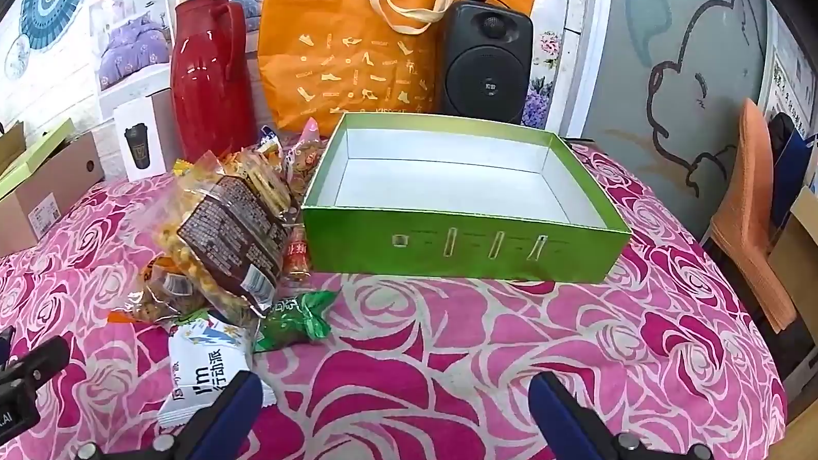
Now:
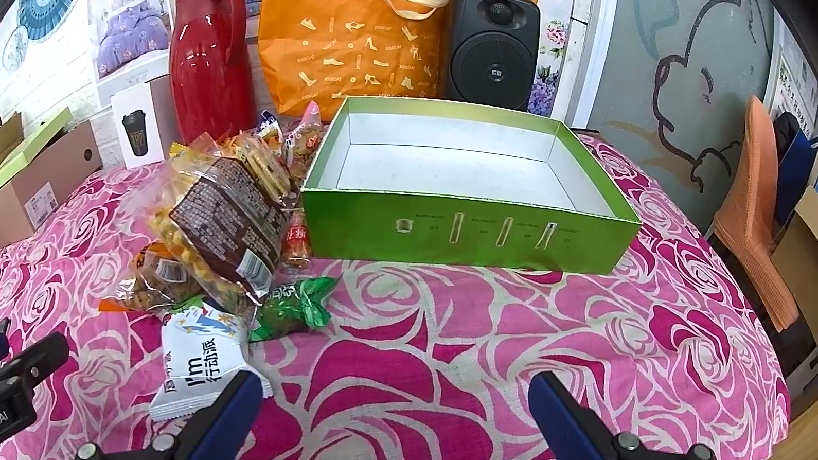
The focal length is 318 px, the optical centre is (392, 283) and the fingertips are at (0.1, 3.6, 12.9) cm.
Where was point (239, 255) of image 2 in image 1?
[243, 270]
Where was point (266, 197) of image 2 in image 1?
[268, 214]
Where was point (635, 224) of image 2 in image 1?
[625, 234]
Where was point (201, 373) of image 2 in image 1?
[208, 382]
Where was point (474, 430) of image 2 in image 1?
[468, 435]
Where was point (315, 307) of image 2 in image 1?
[315, 319]
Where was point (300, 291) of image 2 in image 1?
[301, 304]
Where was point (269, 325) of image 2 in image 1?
[272, 336]
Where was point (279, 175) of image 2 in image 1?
[280, 191]
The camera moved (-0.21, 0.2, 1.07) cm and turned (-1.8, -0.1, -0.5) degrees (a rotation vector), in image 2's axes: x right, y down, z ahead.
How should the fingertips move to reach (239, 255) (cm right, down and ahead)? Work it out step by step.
Same point in image 1: (243, 270)
Lens distortion: small
Corrected for the turn = (243, 270) rotated by (1.8, 0.1, 0.5) degrees = (244, 259)
Disparity in x = 244 − 239 = 5 px, too small to triangulate
Depth ≈ 17.1 cm
Right of the camera ≈ -9.0 cm
Down from the camera ≈ -1.7 cm
From the fingertips = (right, down, depth) − fingertips = (-9.0, -1.7, 17.1) − (0.1, 3.6, 12.9) = (-9.1, -5.3, 4.2) cm
Between the fingers? no
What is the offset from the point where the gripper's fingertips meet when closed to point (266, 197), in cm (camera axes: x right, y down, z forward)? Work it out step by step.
Same point in image 1: (268, 214)
Lens distortion: small
Corrected for the turn = (268, 214) rotated by (1.8, 0.1, 0.5) degrees = (268, 202)
Disparity in y = 202 − 197 = 5 px, too small to triangulate
Depth ≈ 21.5 cm
Right of the camera ≈ -9.3 cm
Down from the camera ≈ -6.4 cm
From the fingertips = (right, down, depth) − fingertips = (-9.3, -6.4, 21.5) − (0.1, 3.6, 12.9) = (-9.4, -10.0, 8.6) cm
Between the fingers? no
